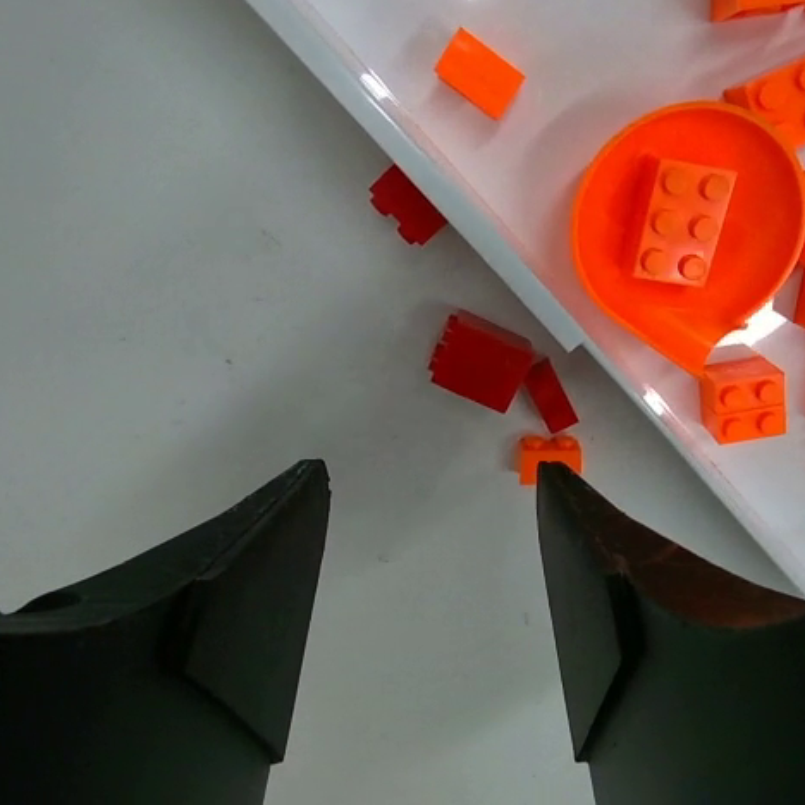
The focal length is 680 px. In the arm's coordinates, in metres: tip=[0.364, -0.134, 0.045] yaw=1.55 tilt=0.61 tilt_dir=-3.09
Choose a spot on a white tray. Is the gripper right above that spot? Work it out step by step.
White tray: at (608, 49)
Spot straight below the gripper: (437, 431)
Offset right in the image ≈ 0.038 m
Offset up in the image ≈ 0.089 m
Image right, in the arm's axes = (cos(yaw), sin(yaw)) = (cos(1.55), sin(1.55)) = (0.021, 1.000)
Image up, in the arm's axes = (-sin(yaw), cos(yaw)) = (-1.000, 0.021)
Move = offset right × image right + offset up × image up = 0.038 × (0.021, 1.000) + 0.089 × (-1.000, 0.021) = (-0.088, 0.040) m
Goal = tip + move = (0.364, -0.134) + (-0.088, 0.040) = (0.276, -0.094) m
Length of the move = √((-0.088)² + 0.040²) = 0.097 m
Lined up (within 0.02 m)? 0.097 ≥ 0.02, so no
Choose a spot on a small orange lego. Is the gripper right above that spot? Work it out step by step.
Small orange lego: at (470, 66)
Spot straight below the gripper: (437, 431)
Offset right in the image ≈ 0.009 m
Offset up in the image ≈ 0.083 m
Image right, in the arm's axes = (cos(yaw), sin(yaw)) = (cos(1.55), sin(1.55)) = (0.021, 1.000)
Image up, in the arm's axes = (-sin(yaw), cos(yaw)) = (-1.000, 0.021)
Move = offset right × image right + offset up × image up = 0.009 × (0.021, 1.000) + 0.083 × (-1.000, 0.021) = (-0.083, 0.011) m
Goal = tip + move = (0.364, -0.134) + (-0.083, 0.011) = (0.281, -0.123) m
Length of the move = √((-0.083)² + 0.011²) = 0.084 m
Lined up (within 0.02 m)? 0.084 ≥ 0.02, so no
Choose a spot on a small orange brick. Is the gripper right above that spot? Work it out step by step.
Small orange brick: at (558, 444)
Spot straight below the gripper: (437, 431)
Offset right in the image ≈ 0.031 m
Offset up in the image ≈ -0.002 m
Image right, in the arm's axes = (cos(yaw), sin(yaw)) = (cos(1.55), sin(1.55)) = (0.021, 1.000)
Image up, in the arm's axes = (-sin(yaw), cos(yaw)) = (-1.000, 0.021)
Move = offset right × image right + offset up × image up = 0.031 × (0.021, 1.000) + (-0.002) × (-1.000, 0.021) = (0.003, 0.031) m
Goal = tip + move = (0.364, -0.134) + (0.003, 0.031) = (0.367, -0.103) m
Length of the move = √(0.003² + 0.031²) = 0.031 m
Lined up (within 0.02 m)? 0.031 ≥ 0.02, so no
